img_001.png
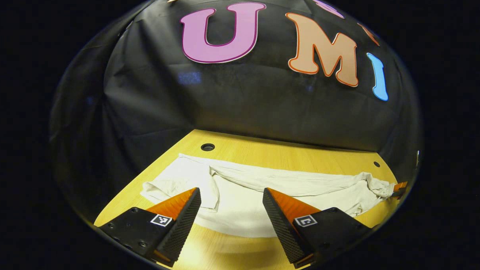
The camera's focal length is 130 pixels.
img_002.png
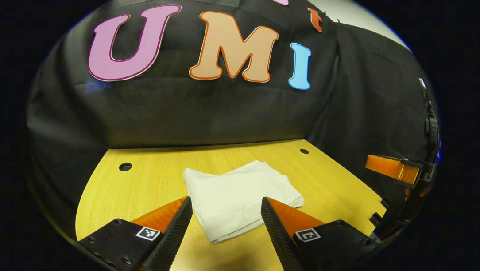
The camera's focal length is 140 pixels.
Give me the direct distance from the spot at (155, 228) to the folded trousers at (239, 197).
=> 11.3 in.
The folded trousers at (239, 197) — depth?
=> 13.1 in.
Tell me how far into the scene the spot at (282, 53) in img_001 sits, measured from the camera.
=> 3.5 in.
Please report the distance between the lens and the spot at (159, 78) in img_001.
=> 5.0 in.
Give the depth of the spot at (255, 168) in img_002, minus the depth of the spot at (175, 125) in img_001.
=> 11.9 in.
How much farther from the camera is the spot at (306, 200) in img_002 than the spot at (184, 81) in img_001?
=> 10.7 in.
